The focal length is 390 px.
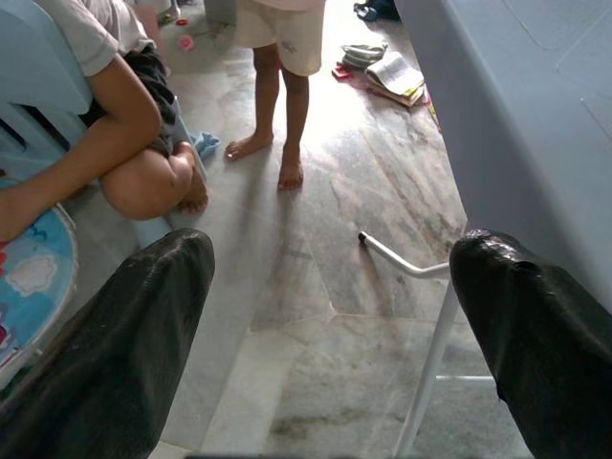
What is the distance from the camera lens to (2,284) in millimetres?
541

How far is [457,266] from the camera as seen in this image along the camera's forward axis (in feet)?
0.325

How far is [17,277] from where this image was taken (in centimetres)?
53.8

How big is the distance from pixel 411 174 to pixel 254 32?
0.582 metres

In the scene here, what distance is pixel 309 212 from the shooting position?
1033 mm

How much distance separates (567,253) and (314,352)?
0.748 m

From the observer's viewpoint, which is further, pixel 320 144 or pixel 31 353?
pixel 320 144

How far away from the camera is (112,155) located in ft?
1.900

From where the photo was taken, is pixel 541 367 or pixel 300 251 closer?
pixel 541 367

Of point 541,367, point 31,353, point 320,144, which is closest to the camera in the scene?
point 541,367

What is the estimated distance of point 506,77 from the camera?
0.165 metres

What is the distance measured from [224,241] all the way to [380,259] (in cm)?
38.4

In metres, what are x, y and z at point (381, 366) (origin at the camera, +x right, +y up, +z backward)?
(0.148, -0.284, -0.808)

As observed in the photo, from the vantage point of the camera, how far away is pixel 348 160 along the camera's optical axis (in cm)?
117.3

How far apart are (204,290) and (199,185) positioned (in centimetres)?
91.1

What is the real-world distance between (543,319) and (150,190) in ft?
2.063

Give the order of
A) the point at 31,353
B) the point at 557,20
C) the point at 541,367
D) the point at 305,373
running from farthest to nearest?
1. the point at 305,373
2. the point at 31,353
3. the point at 557,20
4. the point at 541,367

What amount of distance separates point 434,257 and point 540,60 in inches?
33.07

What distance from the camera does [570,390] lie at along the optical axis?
61mm

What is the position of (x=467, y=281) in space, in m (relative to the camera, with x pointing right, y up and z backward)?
(0.038, -0.013, -0.094)

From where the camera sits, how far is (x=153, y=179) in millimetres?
622

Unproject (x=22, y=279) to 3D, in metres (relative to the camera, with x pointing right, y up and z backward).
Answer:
(-0.395, -0.069, -0.534)

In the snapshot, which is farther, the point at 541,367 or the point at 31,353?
the point at 31,353
